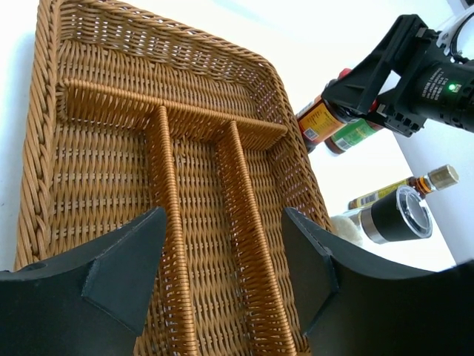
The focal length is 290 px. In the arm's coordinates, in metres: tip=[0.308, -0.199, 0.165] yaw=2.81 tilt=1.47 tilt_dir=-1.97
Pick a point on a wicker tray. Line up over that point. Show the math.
Wicker tray: at (153, 111)
Where the gripper would land: (139, 275)
Error right in the image ≈ -0.024 m (measured parallel to the ground, though from here the point appears right of the landing spot)
Error up in the image ≈ 0.148 m
Image right, in the arm's axes = (cos(yaw), sin(yaw)) = (cos(2.81), sin(2.81)) = (-0.946, 0.326)
Image up, in the arm's axes = (-sin(yaw), cos(yaw)) = (-0.326, -0.946)
Move = error right × image right + error up × image up = -0.024 × (-0.946, 0.326) + 0.148 × (-0.326, -0.946) = (-0.026, -0.148) m
Goal = tip + move = (0.308, -0.199) + (-0.026, -0.148) = (0.282, -0.347) m
Distance to move = √((-0.026)² + (-0.148)²) = 0.150 m
Already lined up (within 0.02 m)? 0.150 ≥ 0.02, so no
